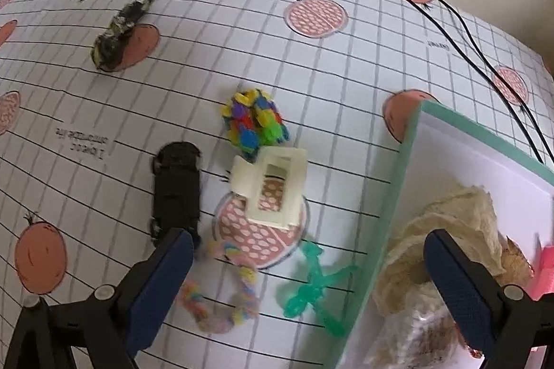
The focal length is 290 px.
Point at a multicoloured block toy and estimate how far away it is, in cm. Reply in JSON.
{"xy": [251, 114], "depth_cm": 19.7}
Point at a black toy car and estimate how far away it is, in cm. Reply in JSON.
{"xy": [174, 165], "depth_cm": 18.2}
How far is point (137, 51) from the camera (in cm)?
24.2
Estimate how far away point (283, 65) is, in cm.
25.6
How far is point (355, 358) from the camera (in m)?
0.168
